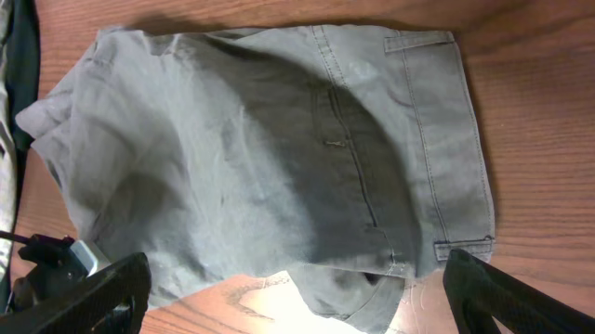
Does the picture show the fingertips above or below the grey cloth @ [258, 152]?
below
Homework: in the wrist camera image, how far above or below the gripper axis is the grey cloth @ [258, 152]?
up: 0.001 metres
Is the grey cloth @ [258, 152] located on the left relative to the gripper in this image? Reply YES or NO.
YES
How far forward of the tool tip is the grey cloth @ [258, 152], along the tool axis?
0.100 metres
